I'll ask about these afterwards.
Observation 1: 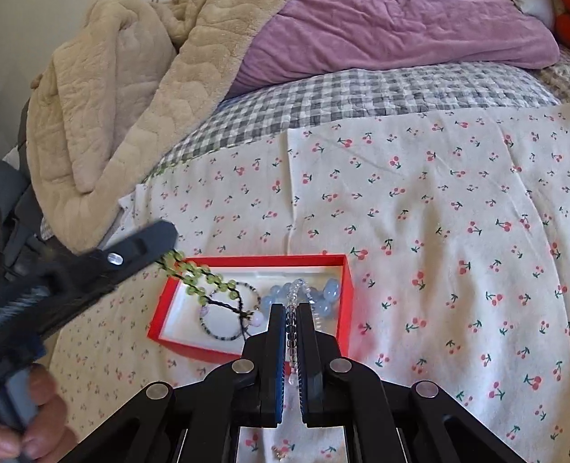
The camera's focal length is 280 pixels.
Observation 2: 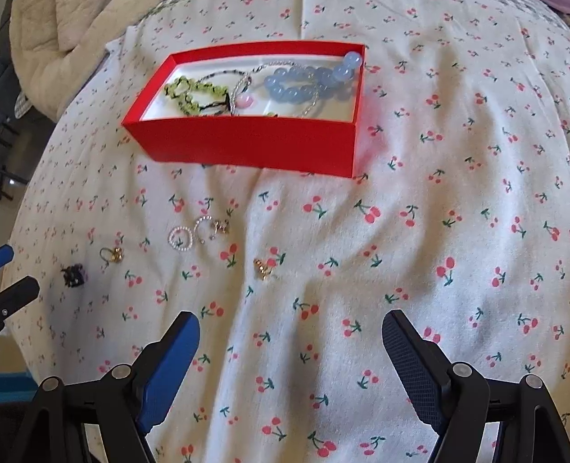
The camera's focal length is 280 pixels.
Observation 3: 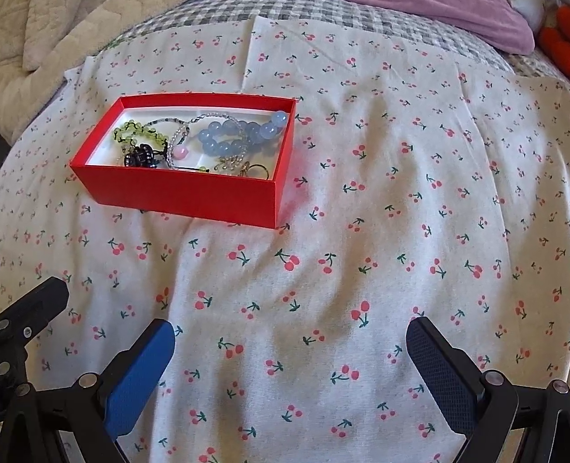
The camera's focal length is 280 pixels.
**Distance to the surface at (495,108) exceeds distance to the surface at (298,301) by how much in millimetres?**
84 mm

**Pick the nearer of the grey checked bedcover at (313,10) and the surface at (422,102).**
the surface at (422,102)

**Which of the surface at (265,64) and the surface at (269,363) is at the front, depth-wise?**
the surface at (269,363)

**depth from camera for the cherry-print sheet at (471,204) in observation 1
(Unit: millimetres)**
236 mm

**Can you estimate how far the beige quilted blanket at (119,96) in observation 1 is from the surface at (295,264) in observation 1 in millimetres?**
720 mm

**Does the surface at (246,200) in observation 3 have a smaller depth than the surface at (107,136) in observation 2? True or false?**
true

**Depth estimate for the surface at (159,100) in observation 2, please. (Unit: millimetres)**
207 mm

